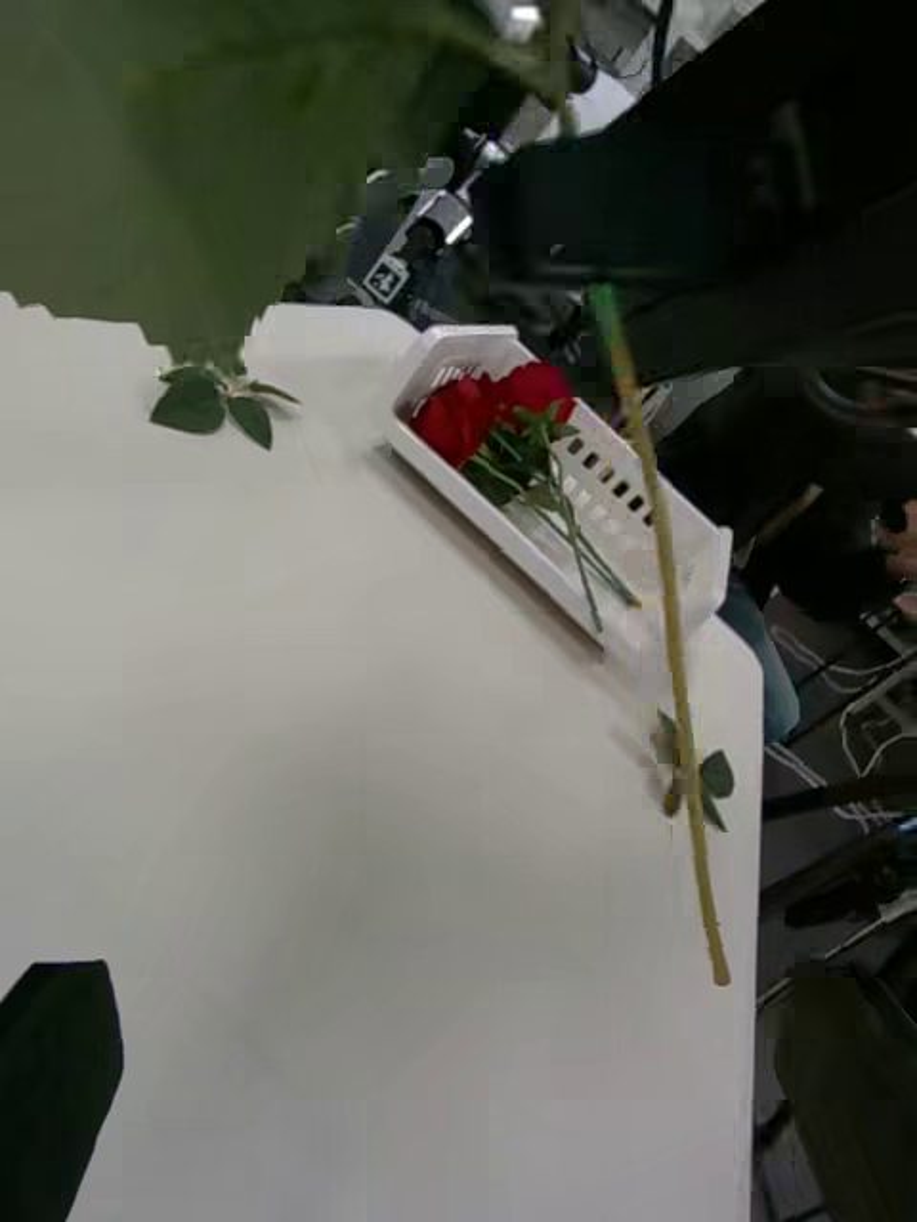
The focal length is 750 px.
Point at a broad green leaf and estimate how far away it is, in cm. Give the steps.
Position in the image: (253, 417)
Opposite edges: (232, 397), (273, 438)
Size in the image = sqrt((273 - 232)^2 + (438 - 397)^2) = 58 px
Actual size: about 4.7 cm
Distance from the camera = focal length * actual size / size in the image = 750 * 4.7 / 58 = 60.8 cm
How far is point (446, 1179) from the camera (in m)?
0.305
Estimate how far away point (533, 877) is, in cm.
45.8
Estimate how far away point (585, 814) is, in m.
0.537
